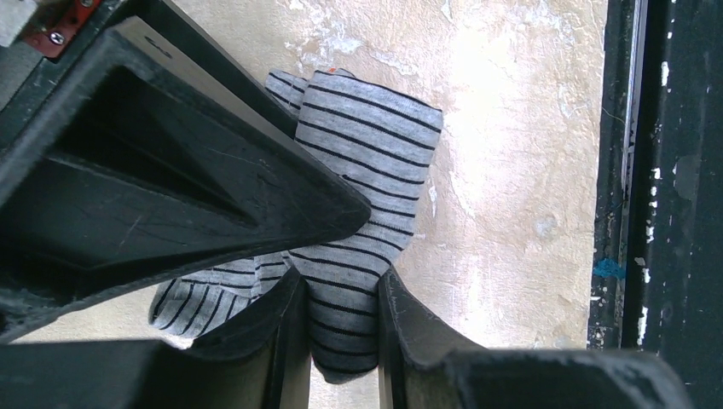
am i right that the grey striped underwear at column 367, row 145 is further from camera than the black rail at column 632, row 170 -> No
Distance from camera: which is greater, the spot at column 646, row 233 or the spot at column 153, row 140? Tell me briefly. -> Probably the spot at column 646, row 233.
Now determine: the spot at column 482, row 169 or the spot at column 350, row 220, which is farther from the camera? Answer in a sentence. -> That would be the spot at column 482, row 169.
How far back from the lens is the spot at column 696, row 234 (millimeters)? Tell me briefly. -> Roughly 165 millimetres from the viewpoint.
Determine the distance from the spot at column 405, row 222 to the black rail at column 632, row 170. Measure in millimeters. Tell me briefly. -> Roughly 121 millimetres.
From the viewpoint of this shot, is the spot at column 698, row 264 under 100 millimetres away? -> No
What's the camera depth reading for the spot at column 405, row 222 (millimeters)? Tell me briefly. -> 121 millimetres.
